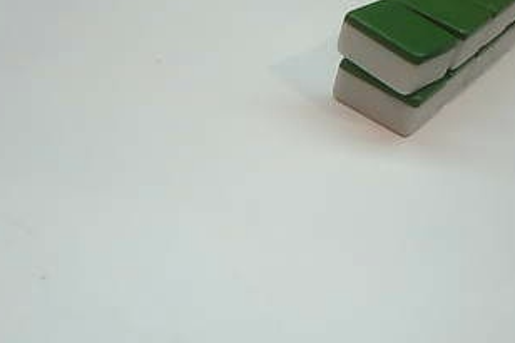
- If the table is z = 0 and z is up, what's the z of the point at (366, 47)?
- 3.5cm
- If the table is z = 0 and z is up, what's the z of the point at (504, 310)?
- 0.0cm
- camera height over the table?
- 20.5cm
